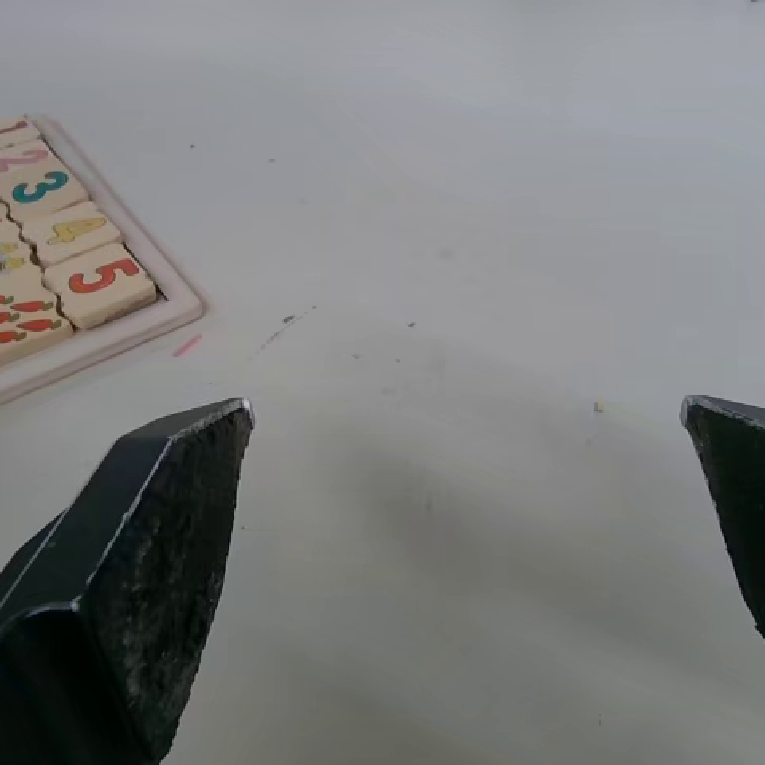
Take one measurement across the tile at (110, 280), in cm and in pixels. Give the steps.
Physical size ≈ 2.7 cm
Edge pixels: (61, 301), (141, 267)
Size in the image = √((141 - 61)² + (301 - 267)²) = 87 px
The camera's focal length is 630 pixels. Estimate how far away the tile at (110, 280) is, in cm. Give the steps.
Distance = focal length × physical size / size in the image = 630 × 2.7 / 87 = 19.6 cm
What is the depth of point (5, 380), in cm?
17.6
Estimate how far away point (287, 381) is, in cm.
17.7
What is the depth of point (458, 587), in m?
0.130
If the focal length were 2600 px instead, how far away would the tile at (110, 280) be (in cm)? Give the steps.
Distance = focal length × physical size / size in the image = 2600 × 2.7 / 87 = 80.7 cm
